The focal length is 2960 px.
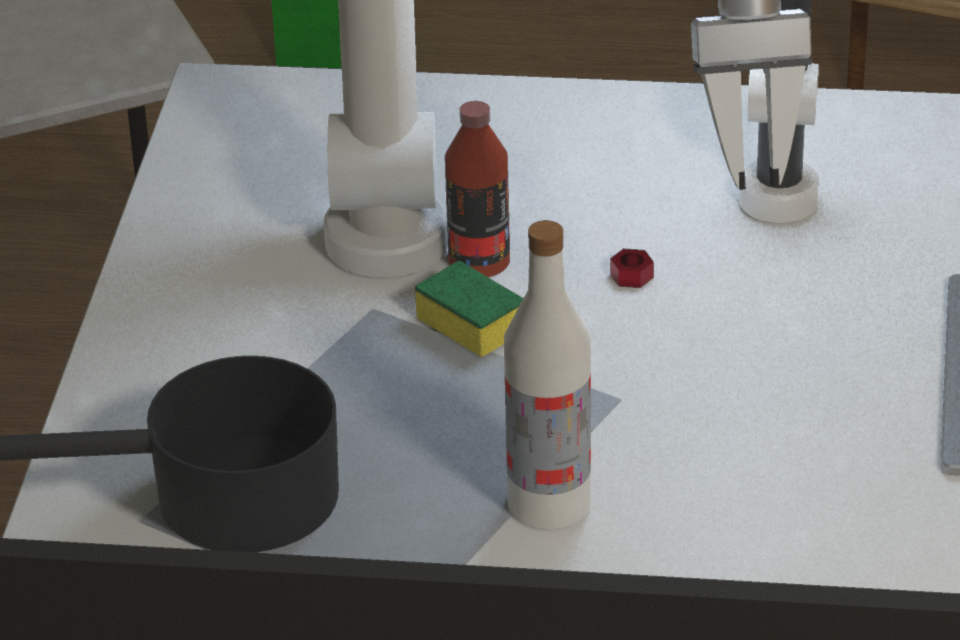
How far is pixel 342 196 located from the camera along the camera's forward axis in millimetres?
2934

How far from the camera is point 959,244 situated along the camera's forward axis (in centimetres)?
300.1

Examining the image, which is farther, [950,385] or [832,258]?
[832,258]

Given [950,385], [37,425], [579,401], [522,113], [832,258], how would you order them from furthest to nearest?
1. [37,425]
2. [522,113]
3. [832,258]
4. [950,385]
5. [579,401]

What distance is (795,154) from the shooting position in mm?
3008

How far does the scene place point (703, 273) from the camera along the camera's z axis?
9.748ft

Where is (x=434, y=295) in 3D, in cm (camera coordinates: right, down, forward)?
(-4.4, -2.4, 288.0)

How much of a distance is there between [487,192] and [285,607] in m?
0.827

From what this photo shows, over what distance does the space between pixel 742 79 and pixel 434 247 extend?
6.820ft

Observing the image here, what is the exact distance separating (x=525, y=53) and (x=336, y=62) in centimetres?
32.4

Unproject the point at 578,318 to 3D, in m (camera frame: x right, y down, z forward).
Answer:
(0.085, -0.001, 2.560)

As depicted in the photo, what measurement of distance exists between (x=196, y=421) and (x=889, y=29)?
2.614 meters

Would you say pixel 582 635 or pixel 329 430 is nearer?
pixel 582 635

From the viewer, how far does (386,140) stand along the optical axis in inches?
114.71

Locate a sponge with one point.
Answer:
(467, 307)

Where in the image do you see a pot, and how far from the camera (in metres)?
[227,435], 2.763 metres

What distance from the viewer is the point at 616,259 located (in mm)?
2959

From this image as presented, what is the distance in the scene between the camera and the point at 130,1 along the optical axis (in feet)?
14.179

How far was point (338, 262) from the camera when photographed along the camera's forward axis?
117.61 inches
